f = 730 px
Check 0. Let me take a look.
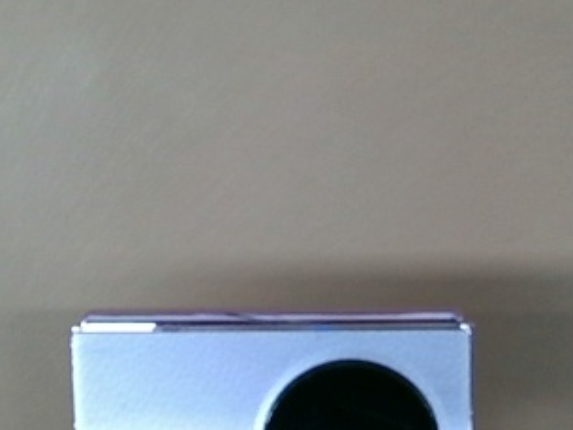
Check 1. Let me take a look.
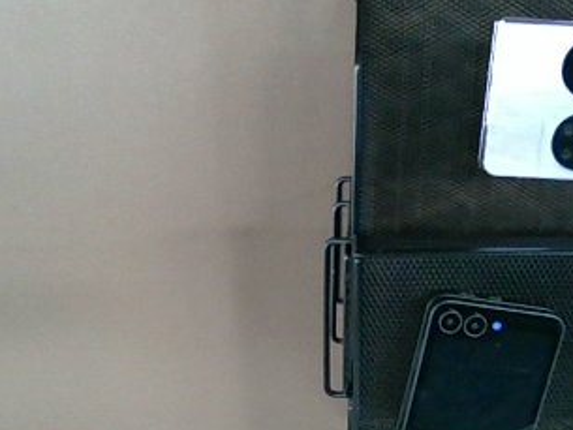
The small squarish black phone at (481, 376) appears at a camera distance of 37.0 cm.
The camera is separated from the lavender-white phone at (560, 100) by 37.9 cm.
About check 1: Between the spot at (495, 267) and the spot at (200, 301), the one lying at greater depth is the spot at (200, 301).
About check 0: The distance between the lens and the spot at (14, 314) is 18.1 cm.
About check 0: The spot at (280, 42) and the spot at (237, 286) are 6.0 cm apart.
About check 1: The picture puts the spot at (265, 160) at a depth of 49.0 cm.
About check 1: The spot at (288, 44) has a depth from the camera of 46.8 cm.
